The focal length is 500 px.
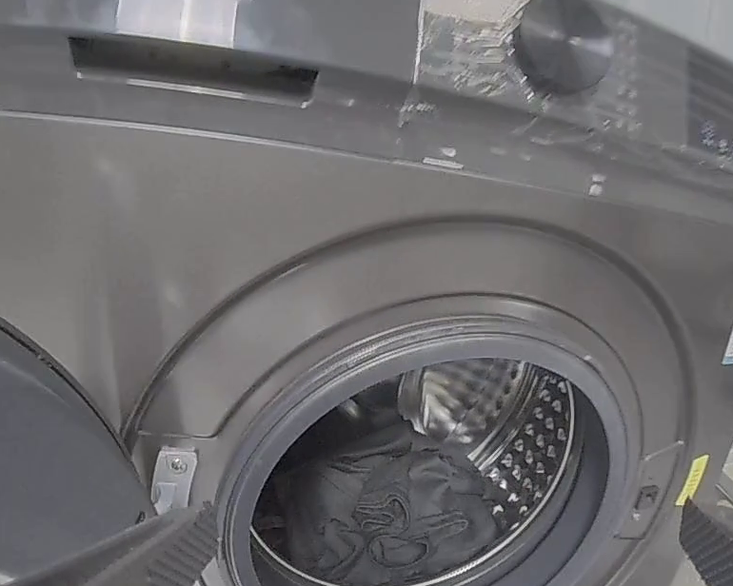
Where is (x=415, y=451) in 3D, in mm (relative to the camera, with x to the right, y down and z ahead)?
(53, 182, 552)

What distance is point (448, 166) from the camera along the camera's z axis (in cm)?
25.2

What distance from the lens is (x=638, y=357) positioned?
33.2 cm

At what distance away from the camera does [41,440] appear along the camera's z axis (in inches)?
6.43

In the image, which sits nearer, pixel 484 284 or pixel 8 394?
pixel 8 394

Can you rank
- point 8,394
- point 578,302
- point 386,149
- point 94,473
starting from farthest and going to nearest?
point 578,302, point 386,149, point 94,473, point 8,394

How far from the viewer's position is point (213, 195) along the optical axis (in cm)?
23.7

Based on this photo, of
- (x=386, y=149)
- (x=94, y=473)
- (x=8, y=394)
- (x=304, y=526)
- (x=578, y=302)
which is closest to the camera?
(x=8, y=394)

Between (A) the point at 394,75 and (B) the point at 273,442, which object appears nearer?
(A) the point at 394,75

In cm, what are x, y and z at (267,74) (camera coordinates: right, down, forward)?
(-5.0, -10.4, 22.4)

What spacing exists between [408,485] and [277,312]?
0.315 metres

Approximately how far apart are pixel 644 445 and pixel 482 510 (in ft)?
0.640

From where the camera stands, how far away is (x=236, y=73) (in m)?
0.221

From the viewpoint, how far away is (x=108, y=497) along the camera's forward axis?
202 mm

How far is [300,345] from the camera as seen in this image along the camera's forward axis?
11.00 inches

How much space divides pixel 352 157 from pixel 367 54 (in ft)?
0.167

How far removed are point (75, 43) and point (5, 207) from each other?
0.088m

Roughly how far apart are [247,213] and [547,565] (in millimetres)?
404

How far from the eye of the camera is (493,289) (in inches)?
11.50

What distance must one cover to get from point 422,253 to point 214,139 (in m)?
0.125

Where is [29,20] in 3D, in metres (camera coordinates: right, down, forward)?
(-0.159, -0.121, 0.186)

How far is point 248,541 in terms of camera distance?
12.39 inches

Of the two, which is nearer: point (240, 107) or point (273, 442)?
point (240, 107)
